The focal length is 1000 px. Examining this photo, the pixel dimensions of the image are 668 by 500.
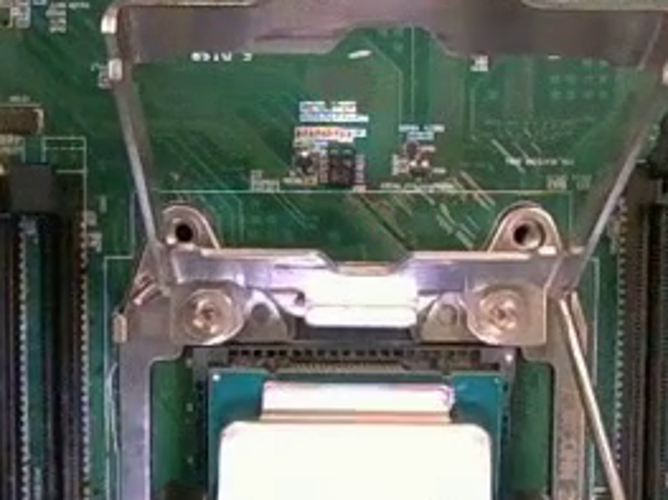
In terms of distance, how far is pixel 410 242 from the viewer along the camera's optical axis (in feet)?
0.543

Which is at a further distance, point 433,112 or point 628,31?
point 433,112

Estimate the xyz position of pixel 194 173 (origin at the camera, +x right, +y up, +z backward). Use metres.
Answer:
(-0.023, 0.012, -0.163)

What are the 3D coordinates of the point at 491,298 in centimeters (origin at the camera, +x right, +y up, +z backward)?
(2.5, -0.8, -16.1)

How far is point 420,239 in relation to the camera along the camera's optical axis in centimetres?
16.6

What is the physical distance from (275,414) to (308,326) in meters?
0.015

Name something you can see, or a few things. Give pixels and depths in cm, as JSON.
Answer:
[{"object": "thin socket lever", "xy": [603, 440], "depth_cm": 16.6}, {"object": "open socket", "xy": [349, 323], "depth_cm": 16.0}]

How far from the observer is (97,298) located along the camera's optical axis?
16.3 cm

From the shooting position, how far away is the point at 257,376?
15.9cm

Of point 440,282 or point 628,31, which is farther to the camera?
point 440,282

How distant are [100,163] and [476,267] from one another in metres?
0.063

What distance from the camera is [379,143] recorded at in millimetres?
164

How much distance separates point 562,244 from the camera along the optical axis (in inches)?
6.55

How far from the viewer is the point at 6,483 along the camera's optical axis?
0.163 metres

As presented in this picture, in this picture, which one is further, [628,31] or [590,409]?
[590,409]

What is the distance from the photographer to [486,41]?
0.108 metres

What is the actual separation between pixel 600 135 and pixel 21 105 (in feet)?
0.311

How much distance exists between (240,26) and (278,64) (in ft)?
0.191
